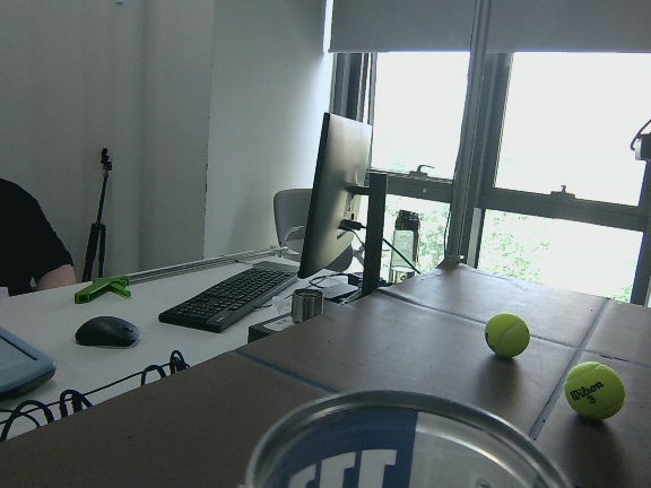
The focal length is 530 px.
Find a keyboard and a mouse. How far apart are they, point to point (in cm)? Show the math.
Keyboard: at (226, 295), depth ≈ 123.0 cm
Mouse: at (107, 332), depth ≈ 95.0 cm
Offset in the image plane ≈ 14.7 cm
Depth offset = 123.0 - 95.0 = 28.0 cm
Distance = √(offset in the image plane² + depth offset²) = √(14.7² + 28.0²) = 31.6 cm
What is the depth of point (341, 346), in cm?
79.3
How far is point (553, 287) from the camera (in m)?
1.27
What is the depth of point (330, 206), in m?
1.08
